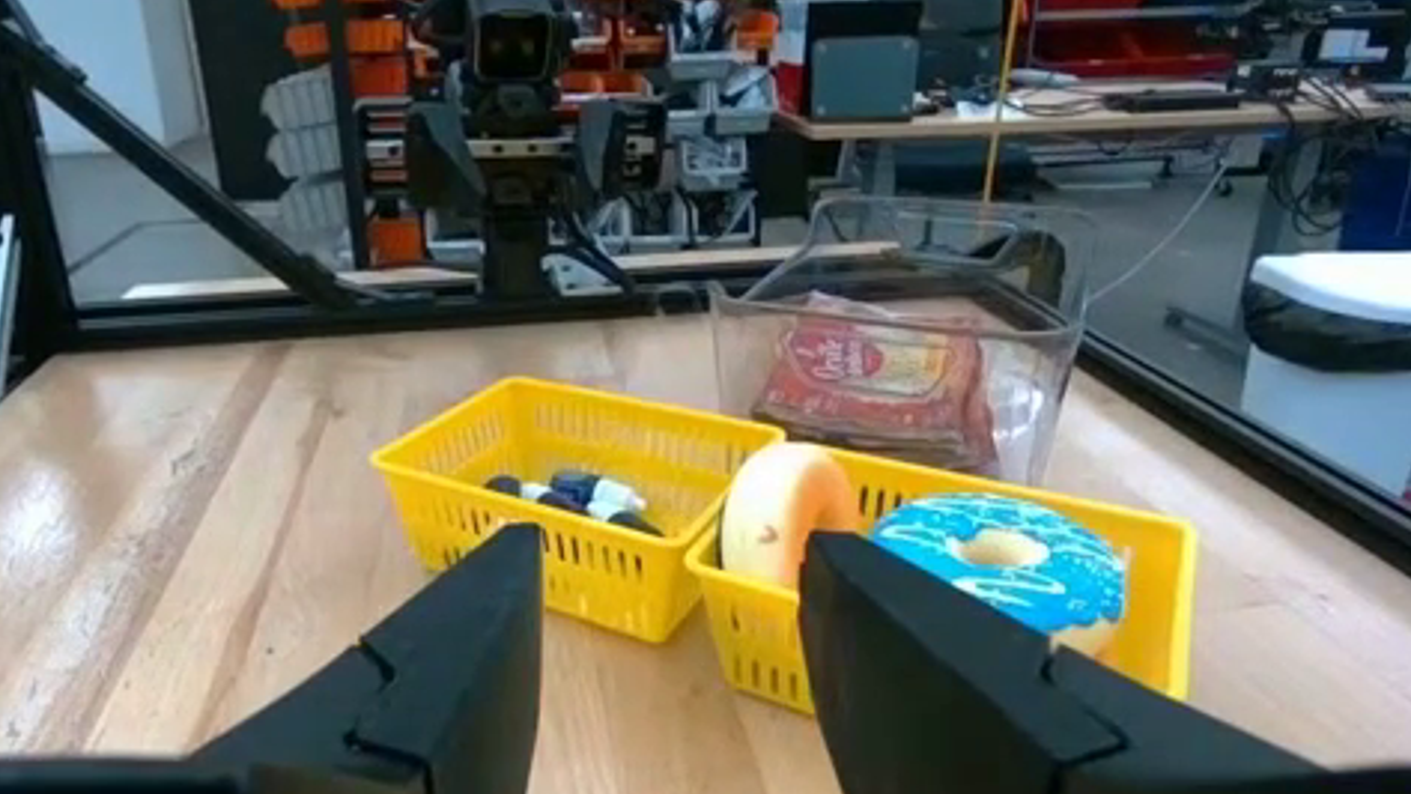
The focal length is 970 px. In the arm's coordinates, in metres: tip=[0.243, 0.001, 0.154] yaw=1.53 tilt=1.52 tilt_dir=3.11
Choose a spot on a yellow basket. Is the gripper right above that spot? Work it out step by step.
Yellow basket: at (532, 425)
Where the gripper would land: below the picture
Error right in the picture ≈ -0.039 m
Error up in the picture ≈ 0.353 m
Picture right, in the arm's axes = (cos(yaw), sin(yaw)) = (cos(1.53), sin(1.53)) = (0.041, 0.999)
Picture up, in the arm's axes = (-sin(yaw), cos(yaw)) = (-0.999, 0.041)
Move = error right × picture right + error up × picture up = -0.039 × (0.041, 0.999) + 0.353 × (-0.999, 0.041) = (-0.354, -0.024) m
Goal = tip + move = (0.243, 0.001) + (-0.354, -0.024) = (-0.111, -0.023) m
Distance to move = √((-0.354)² + (-0.024)²) = 0.355 m
Lined up (within 0.02 m)? 0.355 ≥ 0.02, so no
